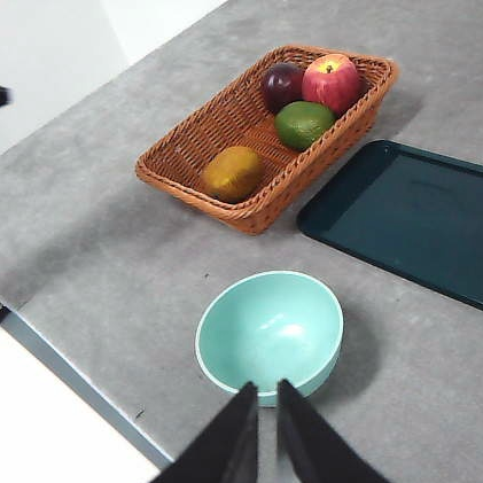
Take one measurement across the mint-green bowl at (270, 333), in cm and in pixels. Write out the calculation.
Actual size ≈ 11.4 cm
Opposite edges: (205, 308), (336, 361)
Size in the image = √((336 - 205)² + (361 - 308)²) = 141 px
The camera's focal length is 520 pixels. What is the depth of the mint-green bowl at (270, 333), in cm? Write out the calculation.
Distance = focal length × actual size / size in the image = 520 × 11.4 / 141 = 42.0 cm
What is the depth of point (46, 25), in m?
1.393
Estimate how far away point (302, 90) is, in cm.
62.1
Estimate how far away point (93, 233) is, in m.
0.629
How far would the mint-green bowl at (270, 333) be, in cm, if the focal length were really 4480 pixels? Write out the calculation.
Distance = focal length × actual size / size in the image = 4480 × 11.4 / 141 = 362.2 cm
